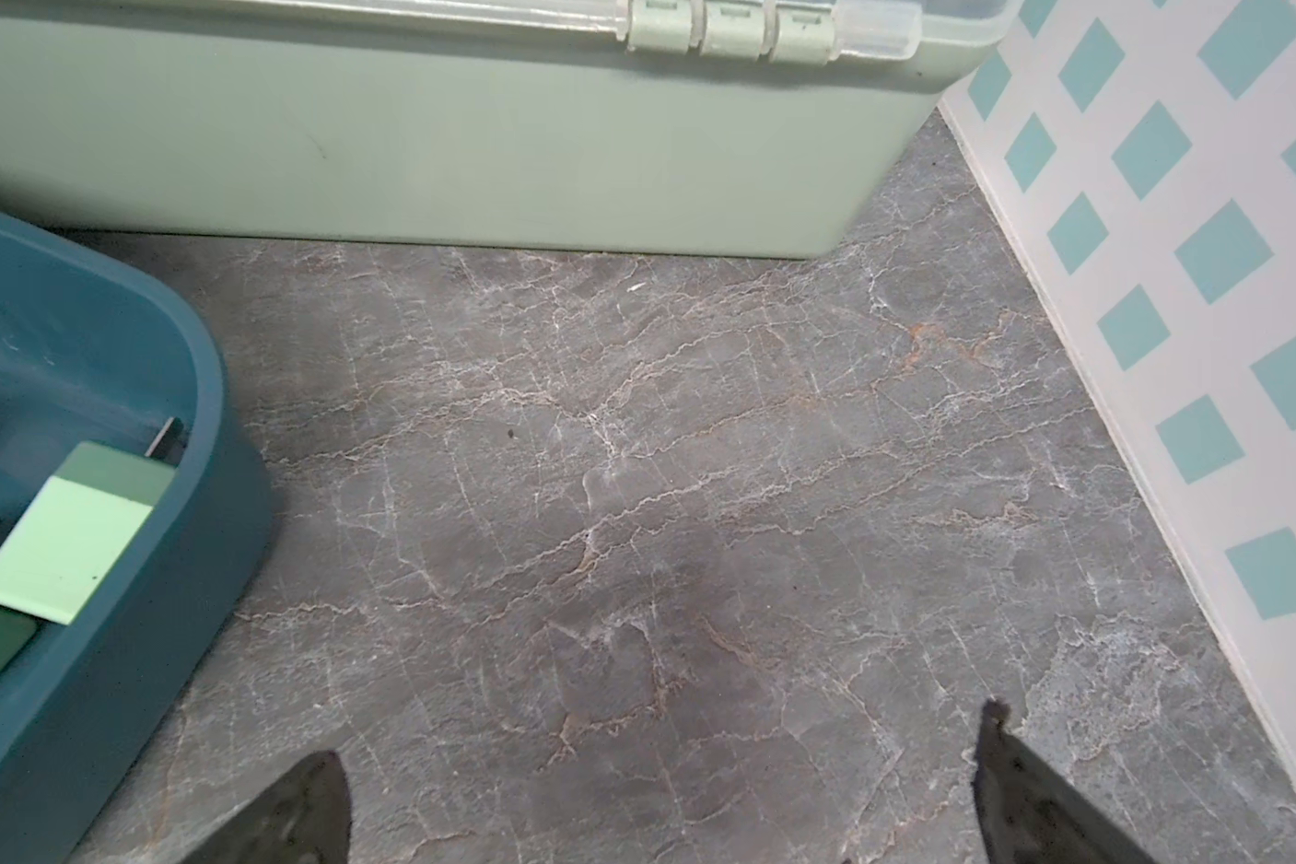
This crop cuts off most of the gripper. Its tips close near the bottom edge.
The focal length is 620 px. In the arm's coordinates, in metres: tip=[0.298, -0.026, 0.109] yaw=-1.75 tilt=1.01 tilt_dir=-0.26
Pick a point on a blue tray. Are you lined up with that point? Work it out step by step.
Blue tray: at (217, 414)
Where the gripper would land if lowered straight down: (614, 833)
Error right in the picture ≈ -0.105 m
Error up in the picture ≈ 0.080 m
Picture right, in the arm's axes = (cos(yaw), sin(yaw)) = (cos(-1.75), sin(-1.75)) = (-0.178, -0.984)
Picture up, in the arm's axes = (-sin(yaw), cos(yaw)) = (0.984, -0.178)
Move = error right × picture right + error up × picture up = -0.105 × (-0.178, -0.984) + 0.080 × (0.984, -0.178) = (0.097, 0.089) m
Goal = tip + move = (0.298, -0.026) + (0.097, 0.089) = (0.395, 0.063) m
Distance to move = √(0.097² + 0.089²) = 0.132 m
Lined up (within 0.02 m)? 0.132 ≥ 0.02, so no
